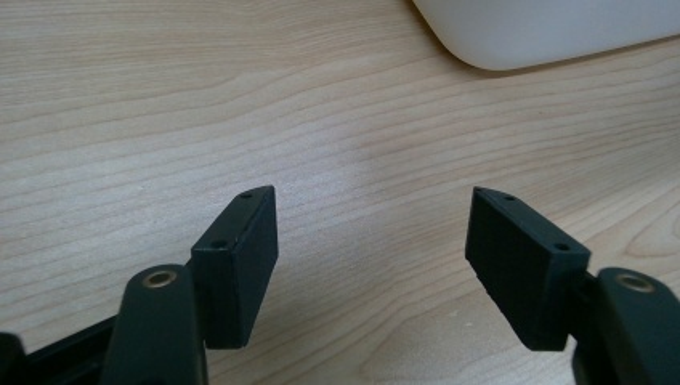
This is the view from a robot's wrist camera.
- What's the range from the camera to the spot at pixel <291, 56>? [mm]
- 167mm
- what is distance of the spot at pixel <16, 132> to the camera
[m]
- 0.130m
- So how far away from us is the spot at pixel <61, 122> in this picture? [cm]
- 13.4cm
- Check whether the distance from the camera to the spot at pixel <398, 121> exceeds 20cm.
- No
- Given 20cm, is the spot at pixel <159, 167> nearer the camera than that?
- Yes
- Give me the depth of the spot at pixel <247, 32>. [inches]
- 6.6in
